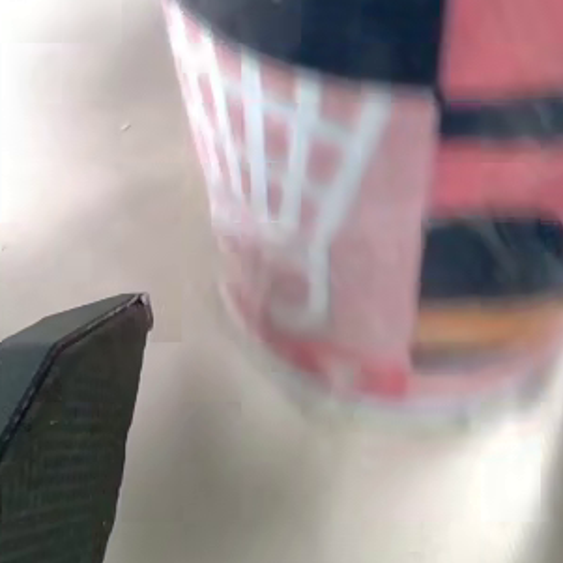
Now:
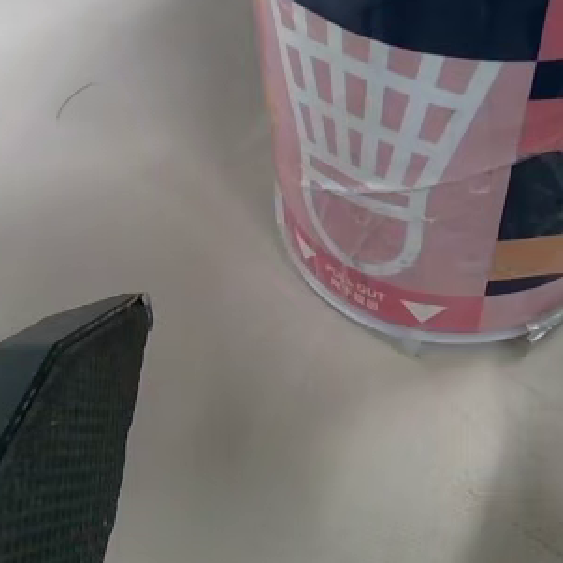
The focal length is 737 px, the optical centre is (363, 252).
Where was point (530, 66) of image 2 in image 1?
moved
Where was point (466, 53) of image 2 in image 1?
moved
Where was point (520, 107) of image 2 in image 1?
moved
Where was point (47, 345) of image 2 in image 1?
on the gripper
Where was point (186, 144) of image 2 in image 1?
hidden
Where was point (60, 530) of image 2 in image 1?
on the gripper
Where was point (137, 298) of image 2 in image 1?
on the gripper
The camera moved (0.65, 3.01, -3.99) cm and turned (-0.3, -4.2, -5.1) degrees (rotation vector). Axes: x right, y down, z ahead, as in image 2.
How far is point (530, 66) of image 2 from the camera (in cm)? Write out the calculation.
Match in image 1: it moved, so can't triangulate
Depth by eye ≈ 7.5 cm
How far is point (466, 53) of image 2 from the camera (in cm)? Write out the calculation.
Match in image 1: it moved, so can't triangulate
Depth by eye ≈ 7.4 cm
